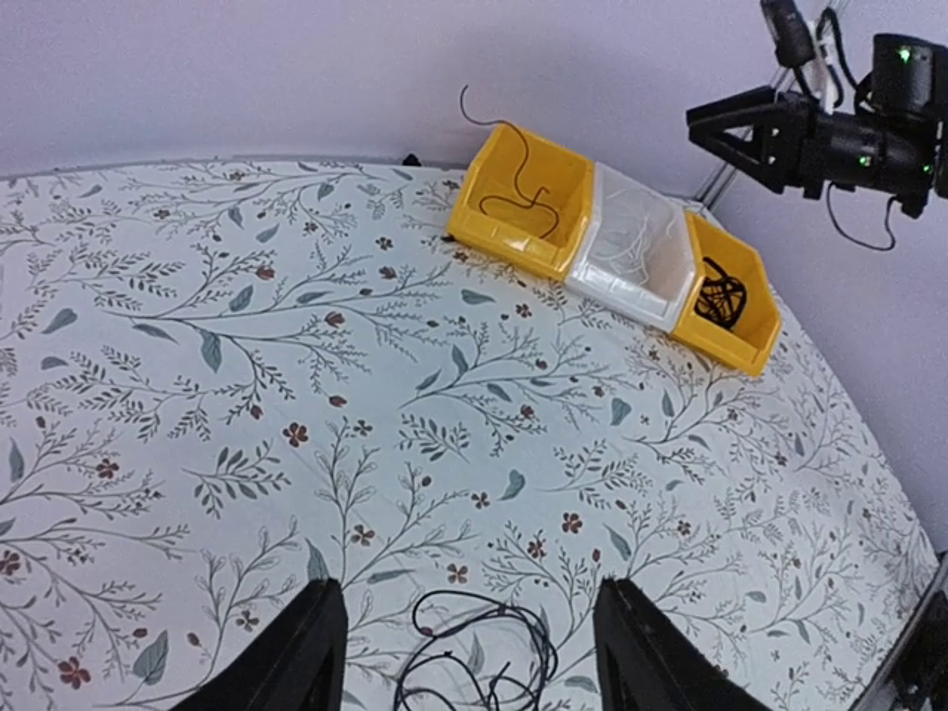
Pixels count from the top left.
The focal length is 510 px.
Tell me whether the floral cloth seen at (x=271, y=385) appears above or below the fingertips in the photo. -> above
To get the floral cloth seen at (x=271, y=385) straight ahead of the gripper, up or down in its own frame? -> down
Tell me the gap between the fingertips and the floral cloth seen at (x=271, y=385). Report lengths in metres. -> 0.274
